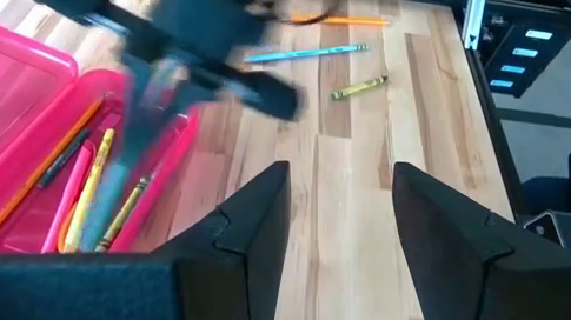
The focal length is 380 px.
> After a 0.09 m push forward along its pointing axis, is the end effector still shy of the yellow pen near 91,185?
yes
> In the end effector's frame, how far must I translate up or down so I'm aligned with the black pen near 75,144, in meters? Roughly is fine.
0.11 down
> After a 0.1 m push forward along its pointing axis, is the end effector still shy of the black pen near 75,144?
yes
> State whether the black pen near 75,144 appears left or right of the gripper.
left
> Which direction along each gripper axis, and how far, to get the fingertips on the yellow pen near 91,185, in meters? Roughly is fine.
0.22 to the left, 0.13 down, 0.22 forward
